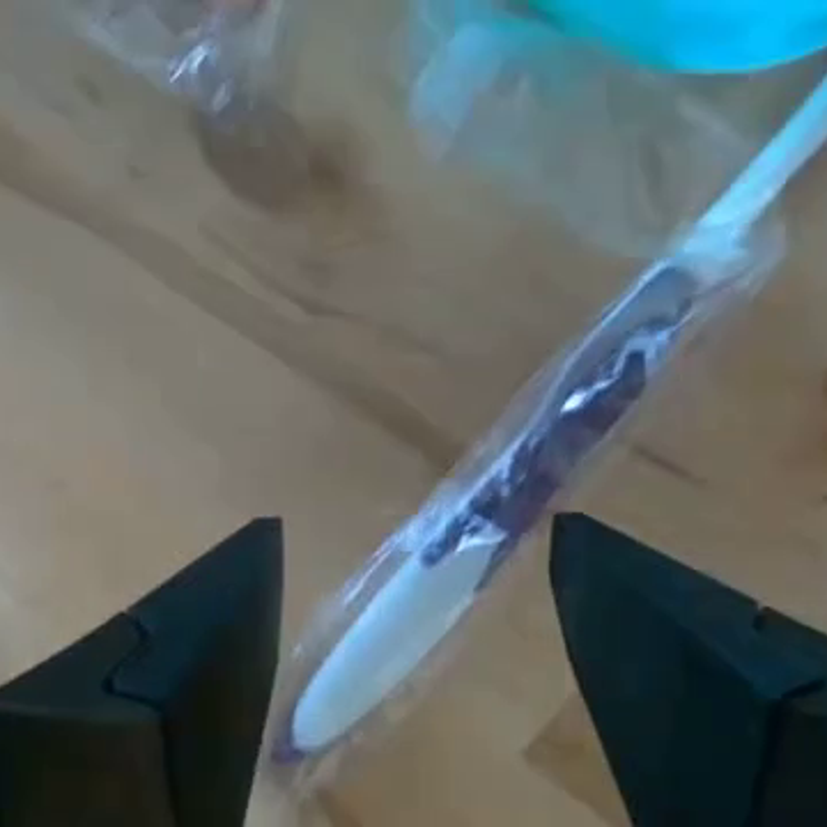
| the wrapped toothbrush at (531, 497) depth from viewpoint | 5 inches |
